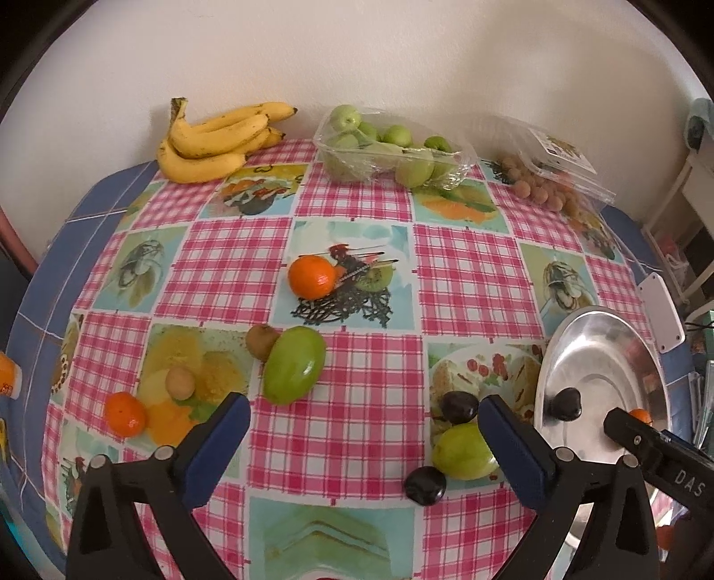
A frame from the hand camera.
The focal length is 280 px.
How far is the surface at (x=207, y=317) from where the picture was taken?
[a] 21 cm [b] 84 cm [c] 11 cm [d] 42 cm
[a]
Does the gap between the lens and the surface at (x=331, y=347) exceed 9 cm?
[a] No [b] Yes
[b]
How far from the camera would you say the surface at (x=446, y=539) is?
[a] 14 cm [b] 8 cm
[a]
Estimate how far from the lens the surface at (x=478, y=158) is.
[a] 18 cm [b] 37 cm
[b]
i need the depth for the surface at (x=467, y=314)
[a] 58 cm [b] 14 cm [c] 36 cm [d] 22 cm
[d]
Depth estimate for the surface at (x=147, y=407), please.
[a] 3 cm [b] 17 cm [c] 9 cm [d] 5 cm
[b]
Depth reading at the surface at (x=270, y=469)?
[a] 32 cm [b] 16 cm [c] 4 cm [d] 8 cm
[b]
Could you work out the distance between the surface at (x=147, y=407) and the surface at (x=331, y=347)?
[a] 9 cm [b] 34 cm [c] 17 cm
[c]
